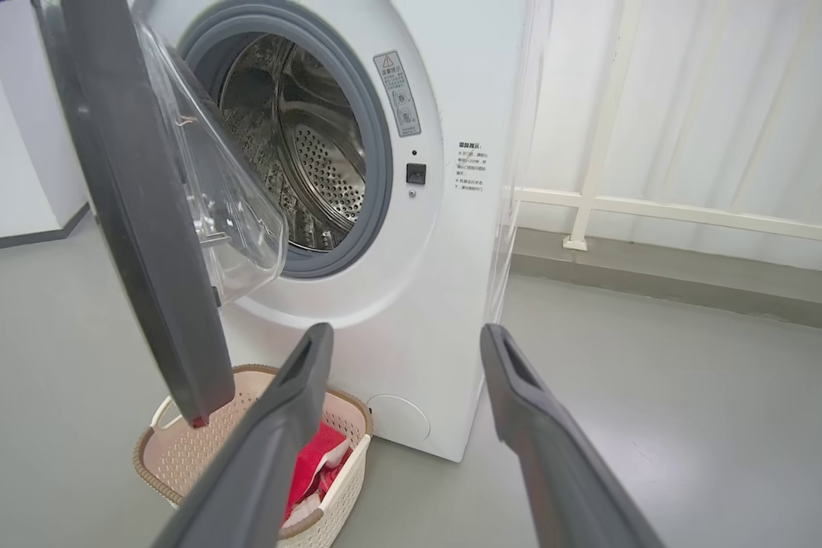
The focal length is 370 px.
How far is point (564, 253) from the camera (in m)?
1.117
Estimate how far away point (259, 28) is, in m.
0.394
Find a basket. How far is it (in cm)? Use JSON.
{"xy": [176, 450], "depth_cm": 51.8}
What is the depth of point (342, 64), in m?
0.379
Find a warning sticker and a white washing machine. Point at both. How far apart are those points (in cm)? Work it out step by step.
Warning sticker: pixel (386, 59), depth: about 36.1 cm
White washing machine: pixel (373, 92), depth: about 38.3 cm
Offset across the image: about 2.6 cm
Depth offset = 38.3 - 36.1 = 2.2 cm
Distance = sqrt(offset across the image^2 + depth offset^2) = sqrt(2.6^2 + 2.2^2) = 3.4 cm
